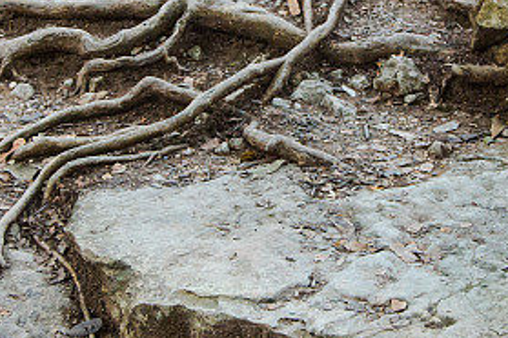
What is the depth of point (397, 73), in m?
5.000
